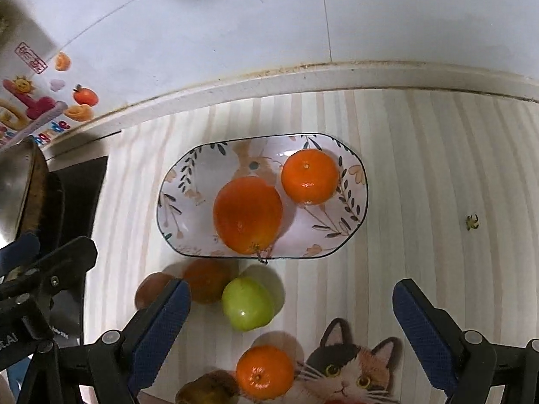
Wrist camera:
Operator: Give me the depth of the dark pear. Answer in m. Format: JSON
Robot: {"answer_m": 0.230}
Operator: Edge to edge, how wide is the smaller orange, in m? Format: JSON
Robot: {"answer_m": 0.066}
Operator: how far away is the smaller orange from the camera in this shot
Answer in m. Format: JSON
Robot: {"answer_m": 0.283}
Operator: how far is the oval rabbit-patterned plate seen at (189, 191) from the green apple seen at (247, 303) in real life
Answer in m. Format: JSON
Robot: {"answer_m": 0.189}
